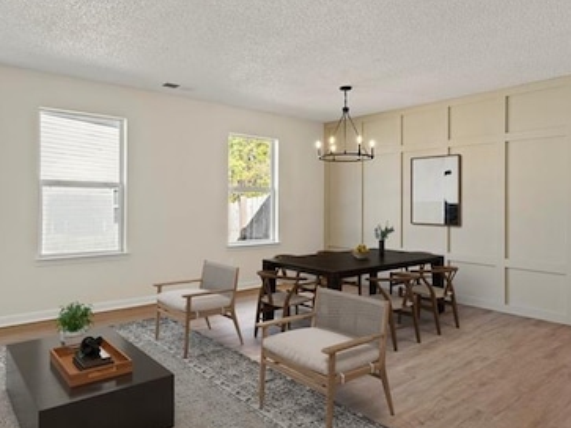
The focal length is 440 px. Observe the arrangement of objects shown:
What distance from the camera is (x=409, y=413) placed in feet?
9.55

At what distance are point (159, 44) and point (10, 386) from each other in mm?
2893

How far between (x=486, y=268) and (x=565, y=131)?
182 centimetres

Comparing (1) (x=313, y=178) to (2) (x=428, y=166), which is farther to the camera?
(1) (x=313, y=178)

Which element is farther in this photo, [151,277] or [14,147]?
[151,277]

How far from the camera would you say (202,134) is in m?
5.90

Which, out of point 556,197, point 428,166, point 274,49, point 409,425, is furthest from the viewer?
point 428,166

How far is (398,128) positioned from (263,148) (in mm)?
2043

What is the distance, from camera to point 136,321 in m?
4.67

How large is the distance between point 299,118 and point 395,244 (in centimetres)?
251

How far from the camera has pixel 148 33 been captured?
3465mm

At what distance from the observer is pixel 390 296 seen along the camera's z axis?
491 cm

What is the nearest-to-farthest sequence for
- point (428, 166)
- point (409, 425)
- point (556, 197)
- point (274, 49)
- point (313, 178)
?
1. point (409, 425)
2. point (274, 49)
3. point (556, 197)
4. point (428, 166)
5. point (313, 178)

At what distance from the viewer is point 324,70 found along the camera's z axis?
15.0ft

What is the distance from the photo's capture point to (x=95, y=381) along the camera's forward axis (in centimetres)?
240

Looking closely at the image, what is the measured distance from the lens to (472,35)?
369cm

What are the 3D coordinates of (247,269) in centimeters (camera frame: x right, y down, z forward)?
(-59, 83, 655)

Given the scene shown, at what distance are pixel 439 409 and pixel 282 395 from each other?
1023 mm

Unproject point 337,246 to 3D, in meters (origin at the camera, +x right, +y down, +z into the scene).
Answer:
(0.85, 0.54, 7.59)

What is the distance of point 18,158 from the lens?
4.36 m

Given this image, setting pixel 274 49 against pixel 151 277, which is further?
pixel 151 277

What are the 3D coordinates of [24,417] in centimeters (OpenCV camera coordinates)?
(-146, 114, 234)

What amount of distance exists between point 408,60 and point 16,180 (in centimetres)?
418
